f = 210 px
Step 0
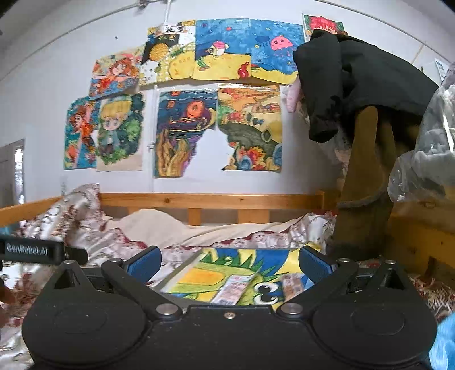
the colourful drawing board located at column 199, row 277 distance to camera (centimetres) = 53.2
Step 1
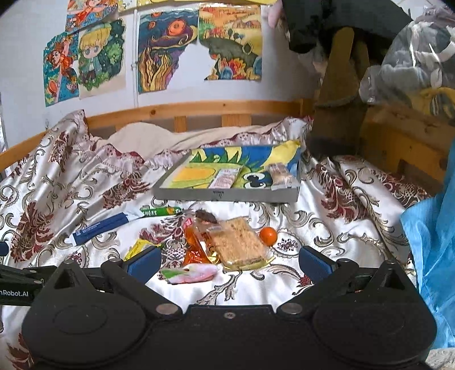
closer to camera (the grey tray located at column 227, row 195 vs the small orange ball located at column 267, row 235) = small orange ball
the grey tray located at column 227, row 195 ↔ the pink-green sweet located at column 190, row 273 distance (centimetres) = 21.3
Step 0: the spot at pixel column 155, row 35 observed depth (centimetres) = 76.5
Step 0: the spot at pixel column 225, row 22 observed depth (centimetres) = 75.5
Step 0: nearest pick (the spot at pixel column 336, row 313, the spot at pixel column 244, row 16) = spot at pixel column 336, row 313
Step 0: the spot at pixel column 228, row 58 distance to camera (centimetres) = 77.5
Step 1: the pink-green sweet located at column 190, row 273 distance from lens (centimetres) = 27.4
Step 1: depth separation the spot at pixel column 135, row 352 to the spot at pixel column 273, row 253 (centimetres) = 30.2
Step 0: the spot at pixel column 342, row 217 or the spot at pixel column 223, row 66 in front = spot at pixel column 342, row 217
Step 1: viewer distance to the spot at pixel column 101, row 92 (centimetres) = 73.6
